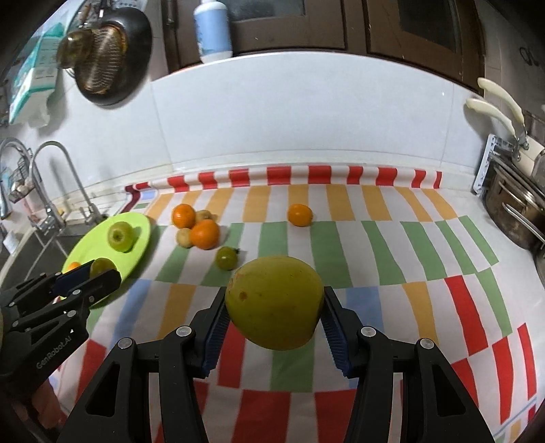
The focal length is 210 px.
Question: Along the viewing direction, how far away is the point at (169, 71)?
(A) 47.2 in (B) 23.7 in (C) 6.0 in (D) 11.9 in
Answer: D

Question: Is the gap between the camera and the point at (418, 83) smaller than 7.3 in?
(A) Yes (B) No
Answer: B

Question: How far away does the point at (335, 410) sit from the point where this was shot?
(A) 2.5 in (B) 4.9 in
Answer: B

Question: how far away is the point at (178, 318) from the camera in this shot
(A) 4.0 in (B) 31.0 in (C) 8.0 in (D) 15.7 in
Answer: C

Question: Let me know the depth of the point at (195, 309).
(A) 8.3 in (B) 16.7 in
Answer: A

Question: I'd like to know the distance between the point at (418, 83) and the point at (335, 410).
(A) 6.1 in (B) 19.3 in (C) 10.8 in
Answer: B

